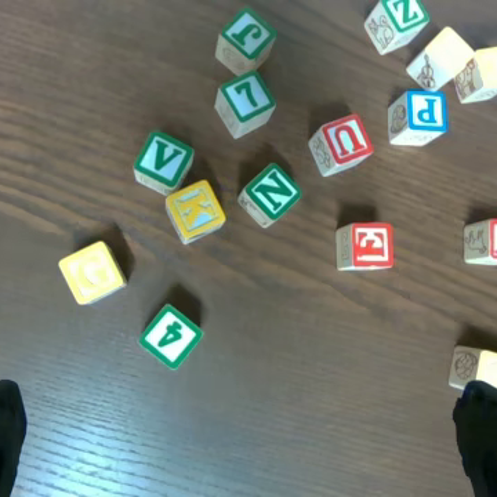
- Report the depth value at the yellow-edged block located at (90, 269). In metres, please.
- 0.275 metres.
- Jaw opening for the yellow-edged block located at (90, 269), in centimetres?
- 3.0 centimetres.
